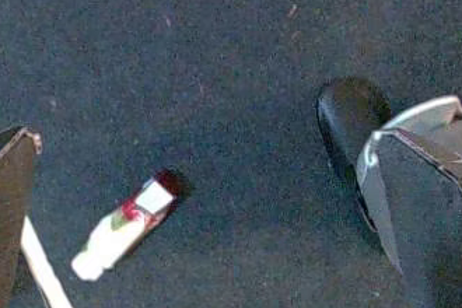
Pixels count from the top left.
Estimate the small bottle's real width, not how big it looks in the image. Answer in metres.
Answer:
I'd say 0.044 m.
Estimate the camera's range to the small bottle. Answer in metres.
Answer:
Roughly 0.643 m from the viewpoint.
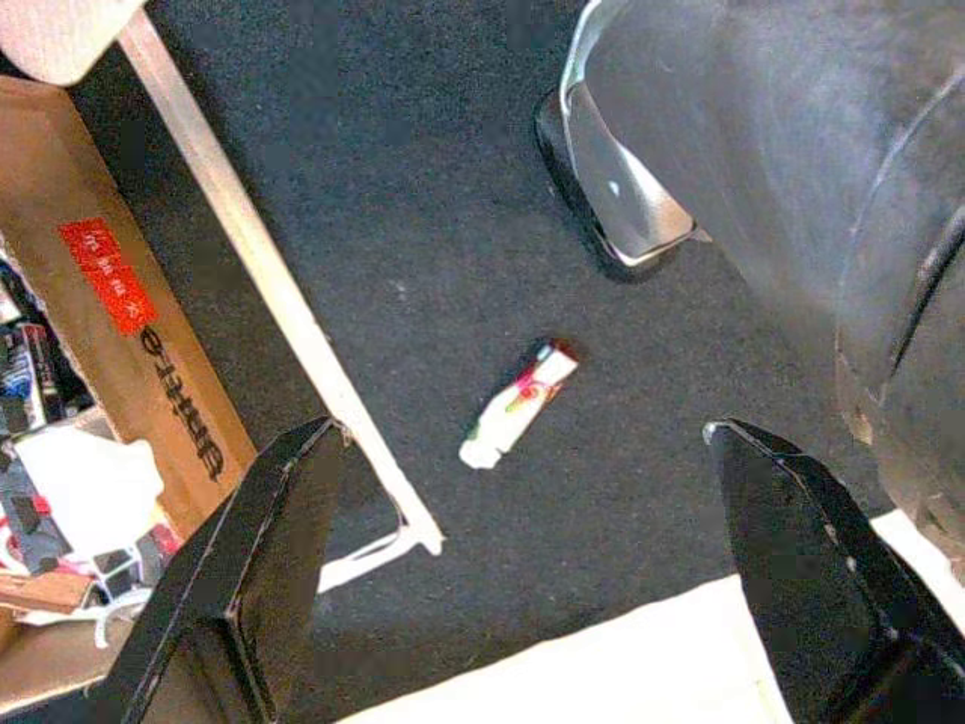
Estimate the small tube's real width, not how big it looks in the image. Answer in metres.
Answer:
I'd say 0.044 m.
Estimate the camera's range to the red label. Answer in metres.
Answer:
Roughly 0.496 m from the viewpoint.
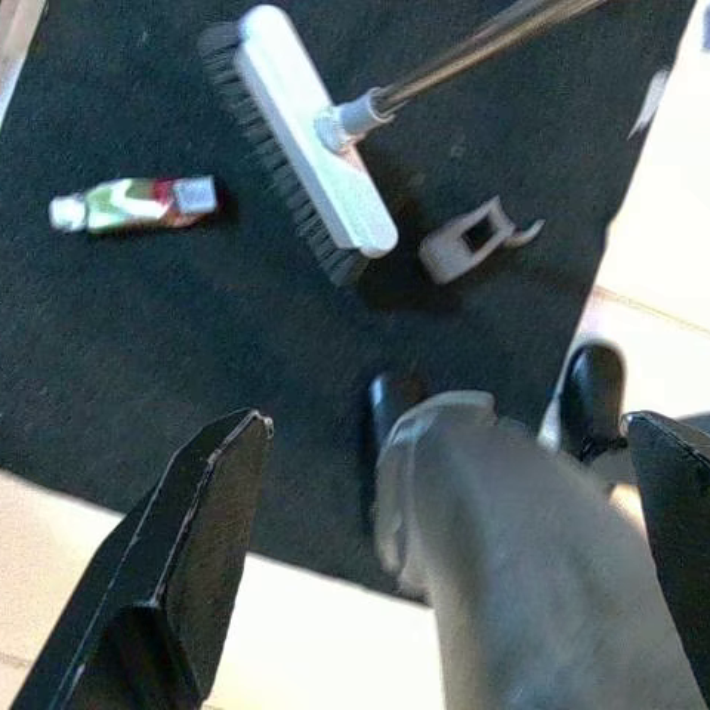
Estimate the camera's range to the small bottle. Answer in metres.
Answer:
Roughly 0.580 m from the viewpoint.
